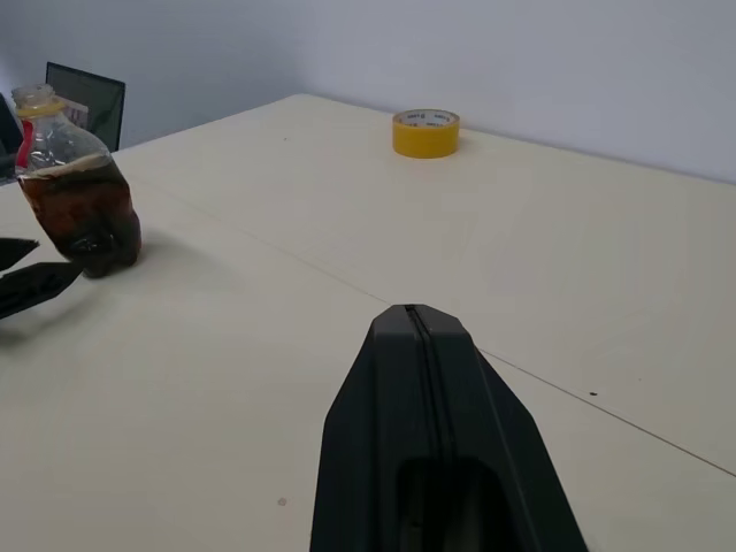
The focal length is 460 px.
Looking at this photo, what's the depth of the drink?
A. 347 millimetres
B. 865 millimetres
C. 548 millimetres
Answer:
A
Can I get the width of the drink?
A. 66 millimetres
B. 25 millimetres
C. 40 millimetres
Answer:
A
